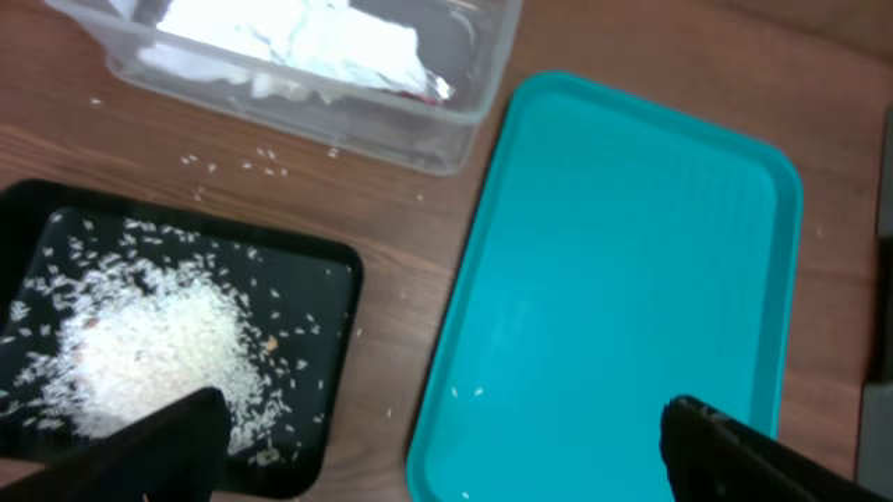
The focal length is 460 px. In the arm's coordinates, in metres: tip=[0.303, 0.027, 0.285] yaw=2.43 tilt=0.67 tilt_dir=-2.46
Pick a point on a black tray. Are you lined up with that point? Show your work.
Black tray: pixel (309, 265)
Spot straight below the gripper: (396, 362)
Error right in the image ≈ -0.075 m
Error up in the image ≈ 0.078 m
Image right, in the arm's axes = (cos(yaw), sin(yaw)) = (cos(2.43), sin(2.43)) = (-0.757, 0.653)
Image up, in the arm's axes = (-sin(yaw), cos(yaw)) = (-0.653, -0.757)
Move = error right × image right + error up × image up = -0.075 × (-0.757, 0.653) + 0.078 × (-0.653, -0.757) = (0.006, -0.108) m
New position = tip + move = (0.303, 0.027) + (0.006, -0.108) = (0.309, -0.081) m
Length of the move = √(0.006² + (-0.108)²) = 0.108 m
Lined up (within 0.02 m)? 0.108 ≥ 0.02, so no
